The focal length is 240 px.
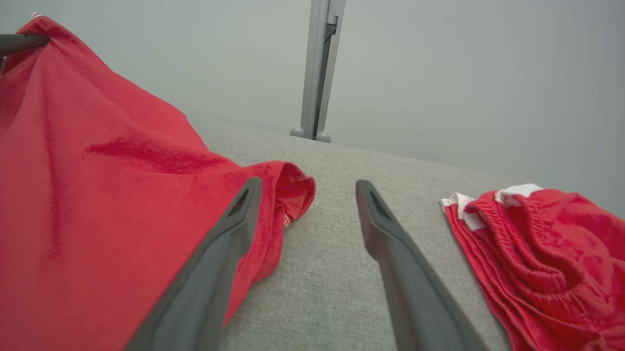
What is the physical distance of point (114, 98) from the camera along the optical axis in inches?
9.62

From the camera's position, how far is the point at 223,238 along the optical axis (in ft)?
0.246

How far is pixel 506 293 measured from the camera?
0.150 metres

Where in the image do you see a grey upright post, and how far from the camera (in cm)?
(320, 68), 55.7 cm

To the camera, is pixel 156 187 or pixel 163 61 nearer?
pixel 156 187

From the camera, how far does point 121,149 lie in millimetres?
211

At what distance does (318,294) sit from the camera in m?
0.147

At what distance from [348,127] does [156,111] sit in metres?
0.438

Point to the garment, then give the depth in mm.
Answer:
(97,204), 175 mm

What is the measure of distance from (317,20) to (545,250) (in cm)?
52.6

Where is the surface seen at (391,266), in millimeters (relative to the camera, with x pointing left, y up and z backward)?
(-24, -28, -70)

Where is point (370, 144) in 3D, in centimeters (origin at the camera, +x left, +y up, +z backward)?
(-15.5, 7.4, -62.0)

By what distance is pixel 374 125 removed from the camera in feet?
1.937

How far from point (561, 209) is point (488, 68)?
1.322ft

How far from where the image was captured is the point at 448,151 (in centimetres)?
58.4

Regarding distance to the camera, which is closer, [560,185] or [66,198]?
[66,198]

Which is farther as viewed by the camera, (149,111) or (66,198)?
(149,111)

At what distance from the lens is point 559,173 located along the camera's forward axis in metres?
0.550

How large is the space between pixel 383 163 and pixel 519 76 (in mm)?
410
